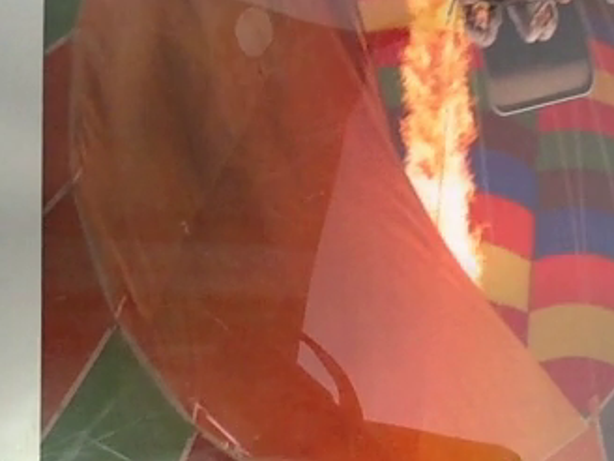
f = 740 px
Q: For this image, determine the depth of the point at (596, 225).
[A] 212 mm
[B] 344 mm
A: A
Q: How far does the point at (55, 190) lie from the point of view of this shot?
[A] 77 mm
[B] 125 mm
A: B
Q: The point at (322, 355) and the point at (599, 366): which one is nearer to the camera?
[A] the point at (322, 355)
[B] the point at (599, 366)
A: A
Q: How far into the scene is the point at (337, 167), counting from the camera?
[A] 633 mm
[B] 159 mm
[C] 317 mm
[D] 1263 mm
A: B
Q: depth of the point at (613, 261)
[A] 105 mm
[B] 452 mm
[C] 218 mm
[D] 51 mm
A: C
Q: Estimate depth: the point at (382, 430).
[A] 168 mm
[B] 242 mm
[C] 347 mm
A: A
